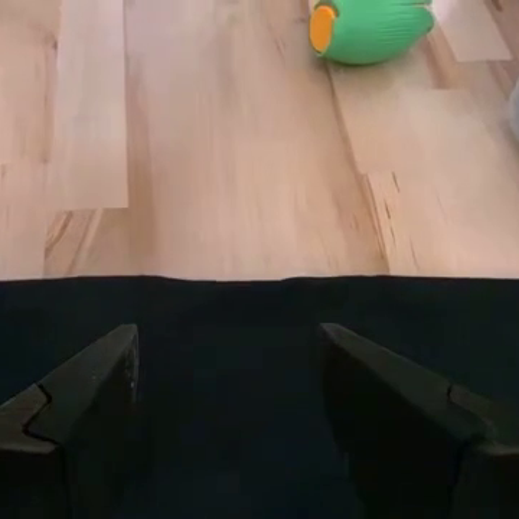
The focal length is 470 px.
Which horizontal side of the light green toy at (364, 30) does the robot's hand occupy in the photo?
left
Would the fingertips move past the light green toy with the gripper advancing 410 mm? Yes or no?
yes
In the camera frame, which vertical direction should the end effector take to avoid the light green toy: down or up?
down
